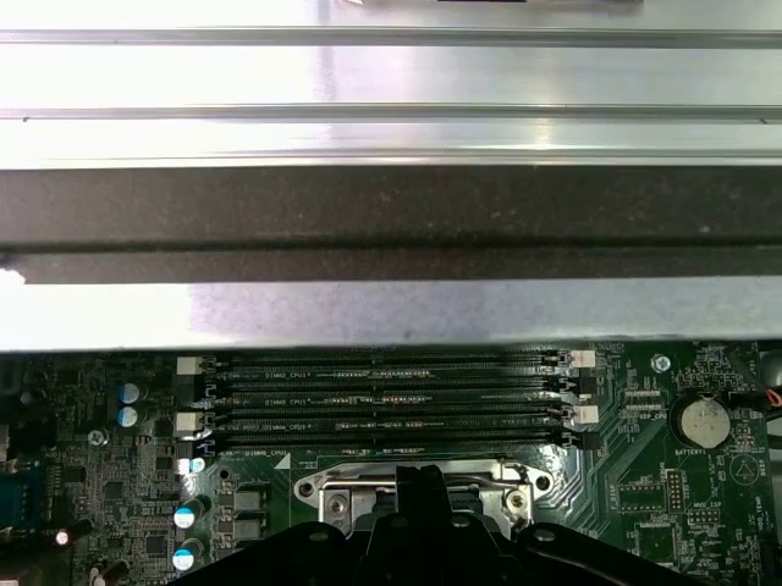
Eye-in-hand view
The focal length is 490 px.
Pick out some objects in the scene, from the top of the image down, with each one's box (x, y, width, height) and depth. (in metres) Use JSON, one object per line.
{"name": "silver metal rail", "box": [0, 277, 782, 75], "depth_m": 0.049}
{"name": "green motherboard", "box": [0, 342, 777, 244], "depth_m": 0.189}
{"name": "black memory slot", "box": [216, 348, 347, 24], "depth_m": 0.192}
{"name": "black memory slot", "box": [215, 361, 324, 21], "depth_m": 0.195}
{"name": "black memory slot", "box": [216, 376, 360, 21], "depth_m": 0.194}
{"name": "silver cylindrical capacitor", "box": [117, 382, 31, 23], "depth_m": 0.183}
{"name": "black memory slot", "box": [214, 389, 330, 26], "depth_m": 0.194}
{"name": "black memory slot", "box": [215, 400, 354, 19], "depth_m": 0.191}
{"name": "silver cylindrical capacitor", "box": [117, 405, 32, 24], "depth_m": 0.182}
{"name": "black memory slot", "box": [215, 413, 337, 23], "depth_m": 0.192}
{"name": "black memory slot", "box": [213, 426, 353, 27], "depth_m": 0.192}
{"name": "silver cylindrical capacitor", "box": [174, 496, 36, 33], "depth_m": 0.182}
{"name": "silver cylindrical capacitor", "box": [172, 538, 32, 33], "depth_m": 0.178}

